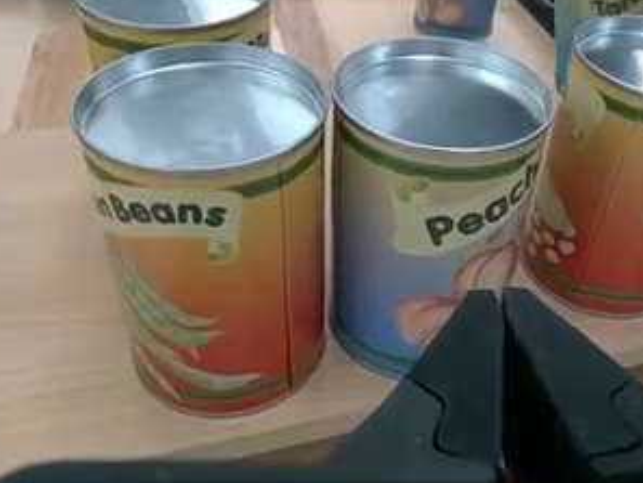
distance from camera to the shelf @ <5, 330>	26.9 centimeters
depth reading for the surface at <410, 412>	6.7 centimeters
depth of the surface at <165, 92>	20.4 centimeters
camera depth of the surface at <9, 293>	28.2 centimeters
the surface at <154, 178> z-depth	17.8 centimeters
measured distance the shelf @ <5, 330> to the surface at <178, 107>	12.2 centimeters
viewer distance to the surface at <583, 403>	6.6 centimeters
